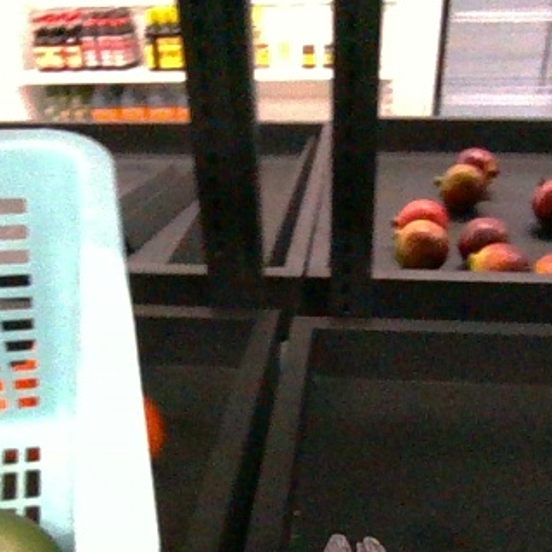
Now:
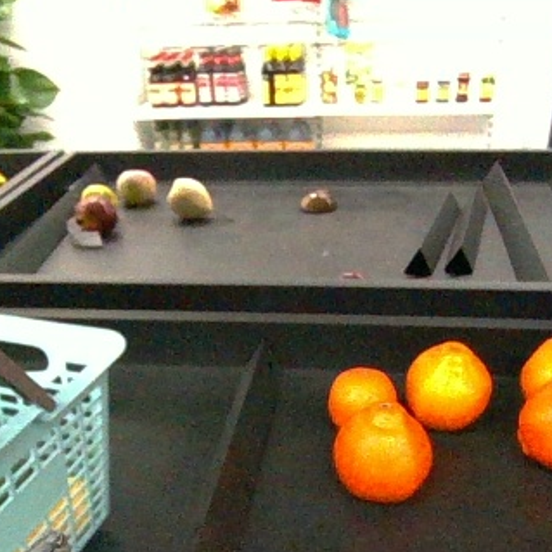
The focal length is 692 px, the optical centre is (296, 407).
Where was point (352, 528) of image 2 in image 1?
out of view
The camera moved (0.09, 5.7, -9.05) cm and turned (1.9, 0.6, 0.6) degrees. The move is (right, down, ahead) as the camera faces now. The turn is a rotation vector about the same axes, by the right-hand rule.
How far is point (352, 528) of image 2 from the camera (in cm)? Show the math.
Match in image 1: out of view, so can't triangulate
Depth by eye ≈ 67.5 cm
